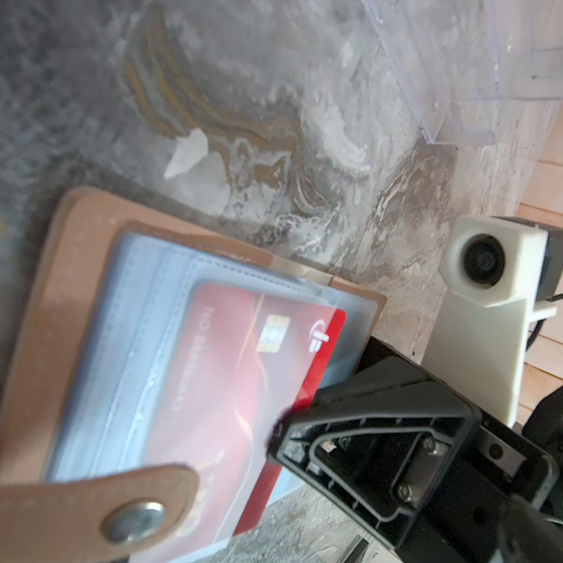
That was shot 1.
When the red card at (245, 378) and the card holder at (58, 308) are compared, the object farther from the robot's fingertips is the card holder.
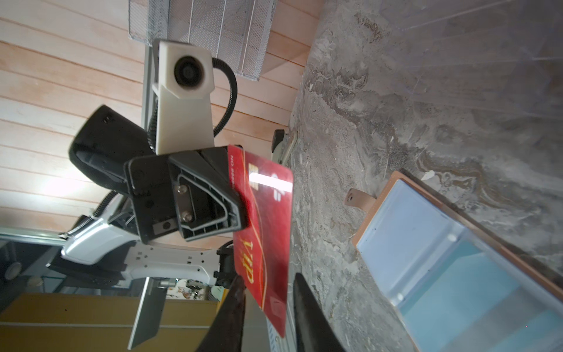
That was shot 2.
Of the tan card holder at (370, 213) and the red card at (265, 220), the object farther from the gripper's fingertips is the tan card holder.
